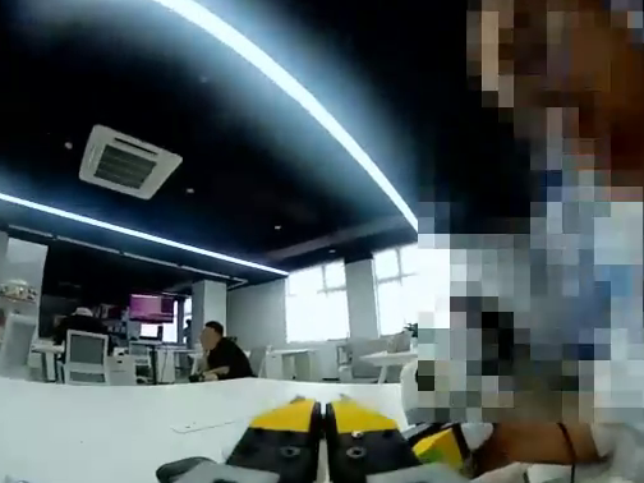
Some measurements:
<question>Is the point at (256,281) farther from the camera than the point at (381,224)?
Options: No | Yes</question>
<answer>Yes</answer>
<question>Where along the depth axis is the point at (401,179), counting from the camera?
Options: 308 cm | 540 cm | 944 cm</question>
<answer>308 cm</answer>
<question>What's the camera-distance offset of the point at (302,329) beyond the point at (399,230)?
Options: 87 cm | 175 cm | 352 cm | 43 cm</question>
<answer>87 cm</answer>
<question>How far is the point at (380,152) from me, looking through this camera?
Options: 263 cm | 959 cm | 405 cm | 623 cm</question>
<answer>263 cm</answer>
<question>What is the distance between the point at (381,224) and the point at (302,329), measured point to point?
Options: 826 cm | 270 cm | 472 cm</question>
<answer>270 cm</answer>
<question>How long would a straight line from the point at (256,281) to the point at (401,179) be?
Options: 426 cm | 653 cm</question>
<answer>426 cm</answer>
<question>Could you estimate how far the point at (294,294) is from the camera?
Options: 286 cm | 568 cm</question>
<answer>568 cm</answer>
